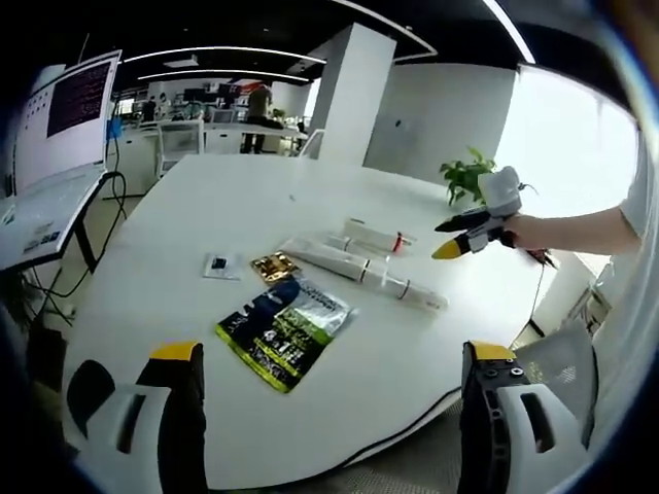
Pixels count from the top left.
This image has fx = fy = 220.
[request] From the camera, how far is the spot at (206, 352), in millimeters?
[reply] The spot at (206, 352) sits about 192 millimeters away.
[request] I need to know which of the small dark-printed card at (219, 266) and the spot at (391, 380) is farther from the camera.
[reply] Farther: the small dark-printed card at (219, 266)
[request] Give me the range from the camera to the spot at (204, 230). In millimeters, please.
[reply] It's roughly 379 millimeters from the lens.
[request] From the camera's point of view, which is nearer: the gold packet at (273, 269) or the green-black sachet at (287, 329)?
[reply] The green-black sachet is nearer the lens.
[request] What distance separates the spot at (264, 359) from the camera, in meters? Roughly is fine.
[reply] 0.21 meters or so.
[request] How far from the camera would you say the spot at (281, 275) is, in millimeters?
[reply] It's 332 millimeters away.
